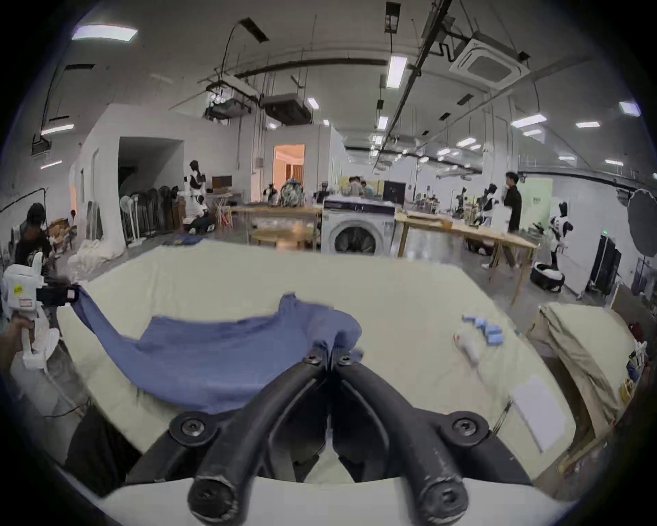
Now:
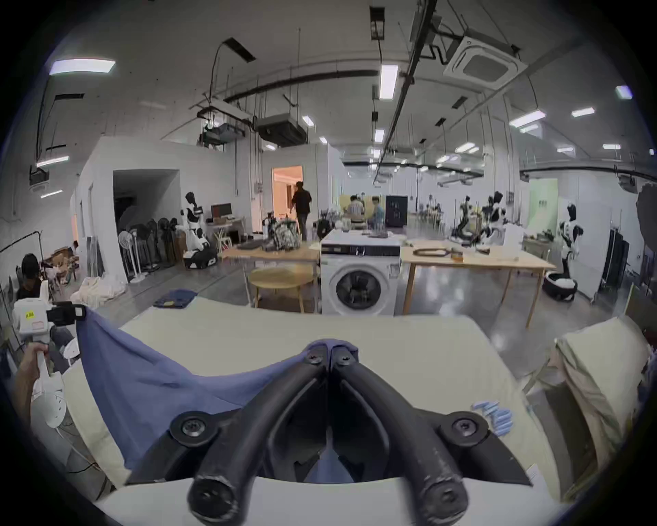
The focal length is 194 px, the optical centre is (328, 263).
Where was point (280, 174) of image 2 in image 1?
[281, 153]
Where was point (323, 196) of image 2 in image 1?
[323, 175]
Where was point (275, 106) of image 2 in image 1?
[283, 86]
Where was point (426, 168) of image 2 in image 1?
[426, 160]
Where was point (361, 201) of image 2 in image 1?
[360, 182]
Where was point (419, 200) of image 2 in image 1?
[416, 190]
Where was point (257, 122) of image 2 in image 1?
[264, 99]
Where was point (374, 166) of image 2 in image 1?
[375, 153]
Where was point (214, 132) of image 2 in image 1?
[221, 106]
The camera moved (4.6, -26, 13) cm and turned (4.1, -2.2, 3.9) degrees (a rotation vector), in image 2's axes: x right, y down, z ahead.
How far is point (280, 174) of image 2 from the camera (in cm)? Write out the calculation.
Match in image 1: (281, 153)
Lens distortion: too large to triangulate
Estimated depth ≈ 632.5 cm
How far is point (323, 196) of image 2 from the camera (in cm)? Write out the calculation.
Match in image 1: (323, 175)
Lens distortion: small
Without the rotation = (323, 175) rotated by (-4.1, 2.2, -3.9) degrees = (325, 192)
Parallax in y = 192 − 196 = -4 px, too small to triangulate
Estimated depth ≈ 603.9 cm
